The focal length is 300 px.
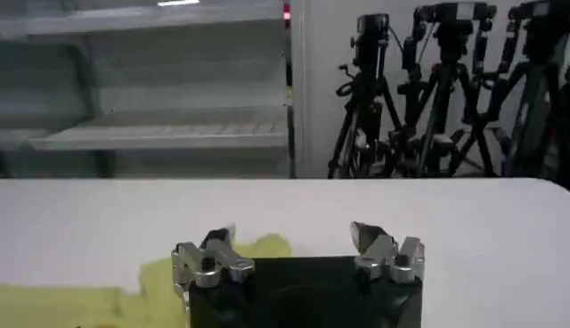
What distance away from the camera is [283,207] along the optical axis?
399mm

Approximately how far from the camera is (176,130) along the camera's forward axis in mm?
1008

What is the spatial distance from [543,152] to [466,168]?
0.309m

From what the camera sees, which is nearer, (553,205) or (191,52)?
(553,205)

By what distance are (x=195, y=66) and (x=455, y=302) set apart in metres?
1.232

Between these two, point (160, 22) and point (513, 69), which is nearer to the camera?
point (160, 22)

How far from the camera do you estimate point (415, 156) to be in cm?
105.3

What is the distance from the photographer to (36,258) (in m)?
0.323

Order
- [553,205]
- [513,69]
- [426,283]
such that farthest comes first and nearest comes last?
[513,69]
[553,205]
[426,283]

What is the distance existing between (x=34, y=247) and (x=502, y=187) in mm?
611

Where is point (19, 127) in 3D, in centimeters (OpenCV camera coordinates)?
(-92.9, -14.7, 100.6)

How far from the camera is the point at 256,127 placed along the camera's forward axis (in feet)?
3.315

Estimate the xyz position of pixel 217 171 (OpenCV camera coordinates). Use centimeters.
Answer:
(-32.4, 0.8, 135.0)

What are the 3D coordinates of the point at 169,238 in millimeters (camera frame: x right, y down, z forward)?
(-140, 80, 345)

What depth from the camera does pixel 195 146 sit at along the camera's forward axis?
929 mm

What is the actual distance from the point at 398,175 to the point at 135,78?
1.157m

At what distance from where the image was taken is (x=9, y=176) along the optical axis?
3.140ft

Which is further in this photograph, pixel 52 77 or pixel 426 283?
pixel 52 77

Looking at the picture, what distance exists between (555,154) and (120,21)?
1373 millimetres

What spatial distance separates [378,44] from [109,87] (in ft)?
3.728

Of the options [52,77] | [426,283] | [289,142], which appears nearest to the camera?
[426,283]

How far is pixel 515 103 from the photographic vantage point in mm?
1079

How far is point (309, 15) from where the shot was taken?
1211 millimetres
